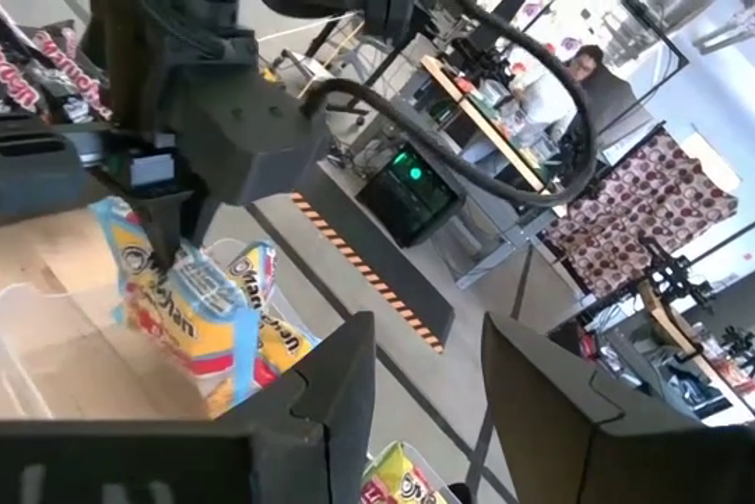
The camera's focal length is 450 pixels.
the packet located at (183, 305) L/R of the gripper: left
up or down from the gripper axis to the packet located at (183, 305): down
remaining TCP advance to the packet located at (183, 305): 6 in
